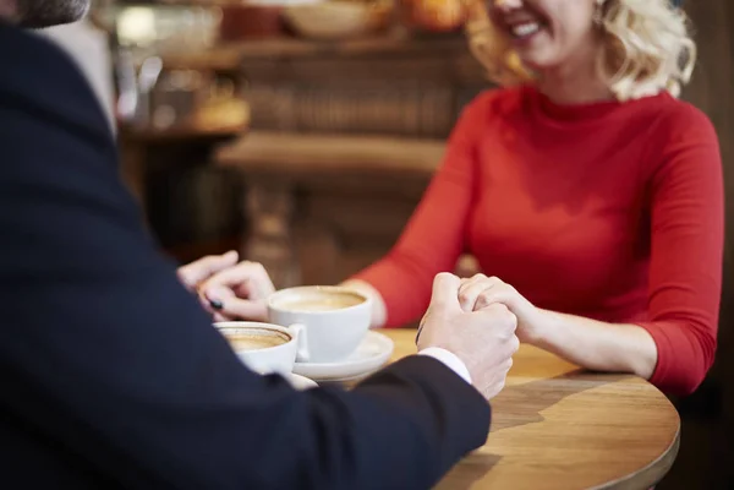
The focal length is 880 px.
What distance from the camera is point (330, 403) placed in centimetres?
72

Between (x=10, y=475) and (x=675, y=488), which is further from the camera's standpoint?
(x=675, y=488)

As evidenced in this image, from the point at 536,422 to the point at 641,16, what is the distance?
2.80 ft

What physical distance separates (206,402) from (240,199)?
4946mm

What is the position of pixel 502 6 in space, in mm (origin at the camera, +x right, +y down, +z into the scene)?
(237, -416, 1548)

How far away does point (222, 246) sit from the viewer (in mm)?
5441

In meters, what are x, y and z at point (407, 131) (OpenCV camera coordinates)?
(0.14, -0.38, 2.96)

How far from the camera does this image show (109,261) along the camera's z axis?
0.60m

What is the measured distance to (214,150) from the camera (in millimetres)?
5254

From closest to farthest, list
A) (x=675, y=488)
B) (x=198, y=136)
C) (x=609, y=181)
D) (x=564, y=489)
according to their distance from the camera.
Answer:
(x=564, y=489)
(x=609, y=181)
(x=675, y=488)
(x=198, y=136)

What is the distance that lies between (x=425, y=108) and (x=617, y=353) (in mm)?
1837

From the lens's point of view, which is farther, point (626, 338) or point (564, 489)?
point (626, 338)

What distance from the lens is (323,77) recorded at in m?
3.13

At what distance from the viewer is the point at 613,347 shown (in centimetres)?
117

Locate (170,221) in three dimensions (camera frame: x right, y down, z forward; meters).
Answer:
(-1.14, -0.14, 5.15)

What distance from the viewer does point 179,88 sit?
5082 mm

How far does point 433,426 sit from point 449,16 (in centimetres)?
218

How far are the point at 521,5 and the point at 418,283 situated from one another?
529 mm

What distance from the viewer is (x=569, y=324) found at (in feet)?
3.82

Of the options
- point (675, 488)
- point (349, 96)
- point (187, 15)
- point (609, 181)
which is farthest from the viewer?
point (187, 15)

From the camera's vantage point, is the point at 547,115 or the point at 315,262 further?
the point at 315,262

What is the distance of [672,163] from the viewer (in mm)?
1432

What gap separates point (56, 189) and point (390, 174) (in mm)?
2294
